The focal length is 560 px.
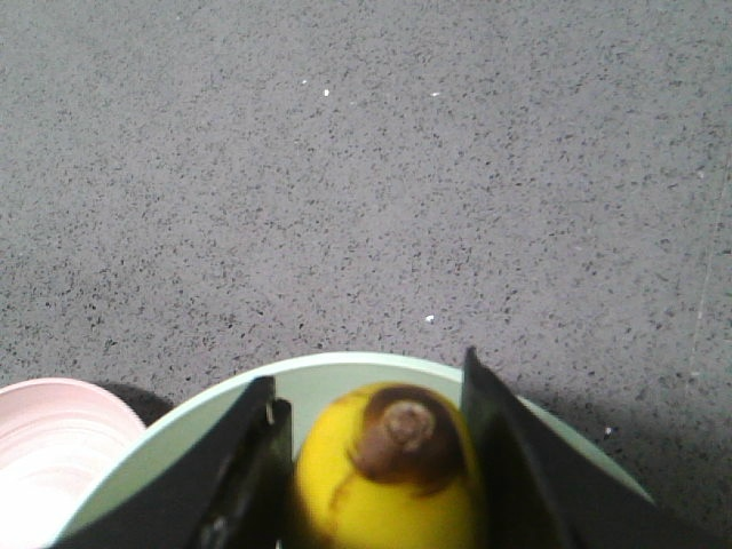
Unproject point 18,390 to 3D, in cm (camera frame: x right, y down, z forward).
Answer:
(-17.7, 6.7, 29.3)

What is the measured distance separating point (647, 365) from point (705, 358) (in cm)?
2.1

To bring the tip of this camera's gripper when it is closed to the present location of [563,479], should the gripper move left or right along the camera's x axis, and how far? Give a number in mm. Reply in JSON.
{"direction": "right", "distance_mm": 23}

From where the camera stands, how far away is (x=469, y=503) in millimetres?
91

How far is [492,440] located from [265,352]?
0.700 feet

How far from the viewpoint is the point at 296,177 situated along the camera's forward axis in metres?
0.346

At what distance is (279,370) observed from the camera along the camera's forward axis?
0.567 ft

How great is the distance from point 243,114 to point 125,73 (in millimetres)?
138

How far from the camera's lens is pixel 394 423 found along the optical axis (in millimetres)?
94

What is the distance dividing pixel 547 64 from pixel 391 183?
0.114 meters

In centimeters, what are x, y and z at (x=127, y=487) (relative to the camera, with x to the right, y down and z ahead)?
(-7.3, 7.0, 17.6)

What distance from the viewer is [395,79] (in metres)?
0.361

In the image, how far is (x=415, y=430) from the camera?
0.093 m

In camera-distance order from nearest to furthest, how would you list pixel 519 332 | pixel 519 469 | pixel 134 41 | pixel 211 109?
pixel 519 469 → pixel 519 332 → pixel 211 109 → pixel 134 41

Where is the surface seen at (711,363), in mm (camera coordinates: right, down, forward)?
(140, 41, 228)

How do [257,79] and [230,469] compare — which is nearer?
[230,469]

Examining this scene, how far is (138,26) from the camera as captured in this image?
1.590 feet

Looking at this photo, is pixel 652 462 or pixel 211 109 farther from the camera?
pixel 211 109

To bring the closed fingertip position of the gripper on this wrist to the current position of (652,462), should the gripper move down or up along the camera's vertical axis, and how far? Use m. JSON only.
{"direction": "down", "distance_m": 0.045}

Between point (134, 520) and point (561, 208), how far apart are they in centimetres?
25.5

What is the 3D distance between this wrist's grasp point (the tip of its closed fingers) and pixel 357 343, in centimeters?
16.3

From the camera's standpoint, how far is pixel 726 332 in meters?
0.232

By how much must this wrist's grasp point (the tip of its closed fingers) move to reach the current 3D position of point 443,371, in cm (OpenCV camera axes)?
(2.0, -0.1, 4.2)

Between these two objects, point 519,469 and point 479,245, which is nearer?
point 519,469

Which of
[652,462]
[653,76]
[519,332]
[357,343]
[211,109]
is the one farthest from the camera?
[211,109]

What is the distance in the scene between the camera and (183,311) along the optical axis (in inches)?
12.64

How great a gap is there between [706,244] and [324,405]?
18.8 centimetres
